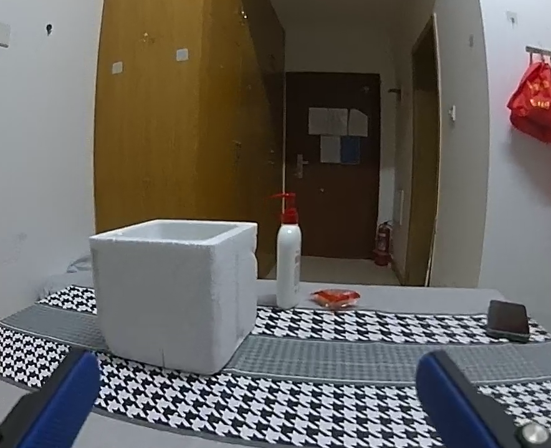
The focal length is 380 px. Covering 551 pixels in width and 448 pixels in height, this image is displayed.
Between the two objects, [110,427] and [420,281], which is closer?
[110,427]

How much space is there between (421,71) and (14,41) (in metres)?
2.79

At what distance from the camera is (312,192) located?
4.22 m

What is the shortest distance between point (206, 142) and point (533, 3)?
1.76 meters

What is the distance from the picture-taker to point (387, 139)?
3997mm

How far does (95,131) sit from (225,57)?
822 millimetres

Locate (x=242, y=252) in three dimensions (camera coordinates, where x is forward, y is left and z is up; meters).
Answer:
(0.496, 0.043, -0.036)

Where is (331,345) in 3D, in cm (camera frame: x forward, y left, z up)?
(52.5, -8.1, -17.3)

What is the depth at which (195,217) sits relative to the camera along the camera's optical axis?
5.789 feet

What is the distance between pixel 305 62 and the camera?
158.73 inches

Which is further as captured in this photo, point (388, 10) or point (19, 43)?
point (388, 10)

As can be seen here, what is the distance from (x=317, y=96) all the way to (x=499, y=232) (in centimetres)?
304.6

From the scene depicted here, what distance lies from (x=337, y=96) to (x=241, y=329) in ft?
12.85

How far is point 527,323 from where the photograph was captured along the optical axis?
21.10 inches

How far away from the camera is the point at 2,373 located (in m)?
0.37

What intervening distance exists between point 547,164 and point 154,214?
6.056 feet

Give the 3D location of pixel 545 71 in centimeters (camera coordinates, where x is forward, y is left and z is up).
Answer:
(122.8, -114.8, 65.8)

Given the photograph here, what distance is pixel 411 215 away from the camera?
3.00 meters

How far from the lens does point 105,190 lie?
1.83 m

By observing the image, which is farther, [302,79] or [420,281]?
[302,79]

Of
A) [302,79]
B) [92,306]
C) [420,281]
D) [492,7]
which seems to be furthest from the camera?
[302,79]

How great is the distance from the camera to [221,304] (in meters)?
0.43

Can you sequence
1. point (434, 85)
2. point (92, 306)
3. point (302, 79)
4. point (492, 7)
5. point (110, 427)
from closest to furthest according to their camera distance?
1. point (110, 427)
2. point (92, 306)
3. point (492, 7)
4. point (434, 85)
5. point (302, 79)
